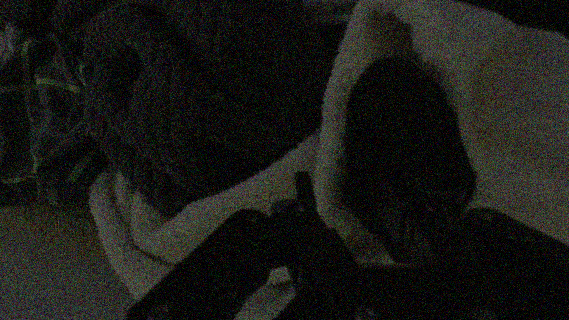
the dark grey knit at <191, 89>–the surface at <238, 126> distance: 3.8 centimetres.
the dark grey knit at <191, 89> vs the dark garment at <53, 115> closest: The dark grey knit.
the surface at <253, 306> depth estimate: 22.8 centimetres.
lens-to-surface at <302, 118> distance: 24.2 centimetres.
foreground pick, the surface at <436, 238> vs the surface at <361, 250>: The surface at <436, 238>.
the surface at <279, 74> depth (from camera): 24.5 centimetres.
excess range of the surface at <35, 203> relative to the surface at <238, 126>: 24.9 centimetres.
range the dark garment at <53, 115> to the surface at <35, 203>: 19.1 centimetres.
